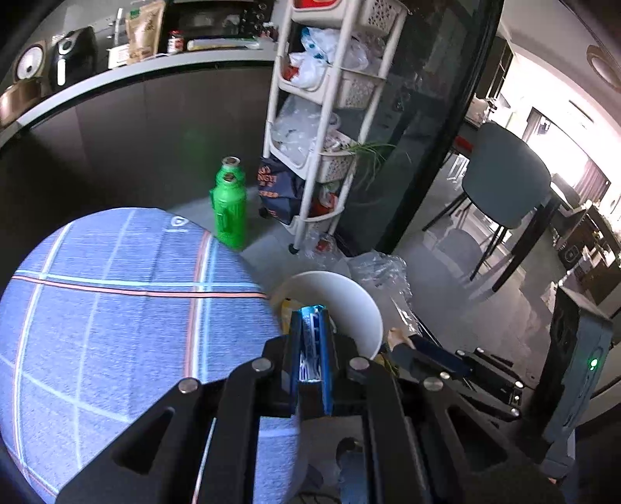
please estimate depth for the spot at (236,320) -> 24.8 centimetres
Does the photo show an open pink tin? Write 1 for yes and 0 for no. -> 0
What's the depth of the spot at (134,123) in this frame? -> 64.1 centimetres
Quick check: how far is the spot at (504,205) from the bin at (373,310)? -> 112.3 centimetres
